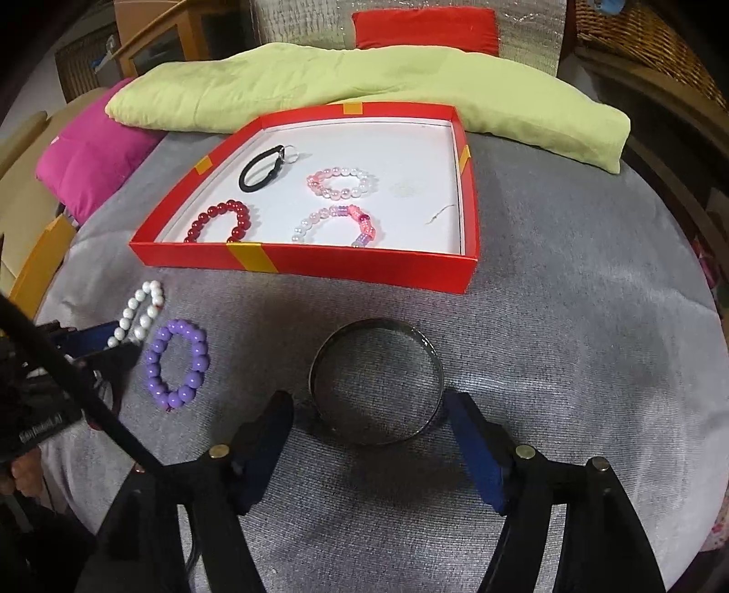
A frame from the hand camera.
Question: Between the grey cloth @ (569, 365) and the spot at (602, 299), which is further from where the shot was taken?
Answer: The spot at (602, 299).

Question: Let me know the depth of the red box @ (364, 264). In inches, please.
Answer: Roughly 5.6 in.

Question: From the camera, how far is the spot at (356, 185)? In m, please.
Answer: Roughly 0.203 m.

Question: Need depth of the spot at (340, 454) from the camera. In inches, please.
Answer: Roughly 4.4 in.

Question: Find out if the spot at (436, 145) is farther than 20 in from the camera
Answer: No.

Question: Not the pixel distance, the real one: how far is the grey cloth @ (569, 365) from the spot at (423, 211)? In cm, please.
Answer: Roughly 13.7 cm.

